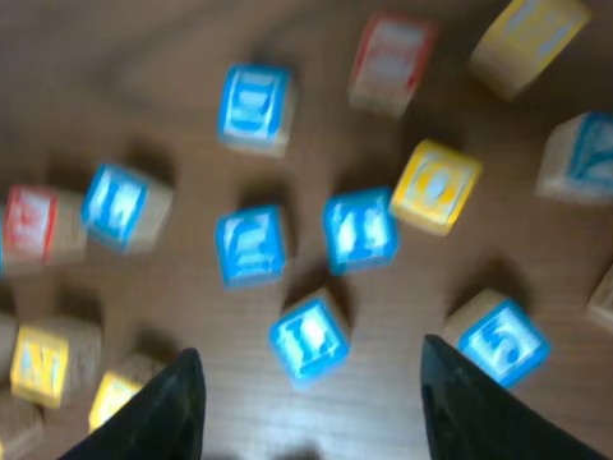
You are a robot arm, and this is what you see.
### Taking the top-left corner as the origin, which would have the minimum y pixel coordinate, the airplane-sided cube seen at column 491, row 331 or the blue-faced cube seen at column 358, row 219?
the blue-faced cube

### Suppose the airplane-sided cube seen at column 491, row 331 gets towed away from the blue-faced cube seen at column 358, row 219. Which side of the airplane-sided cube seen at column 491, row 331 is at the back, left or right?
left

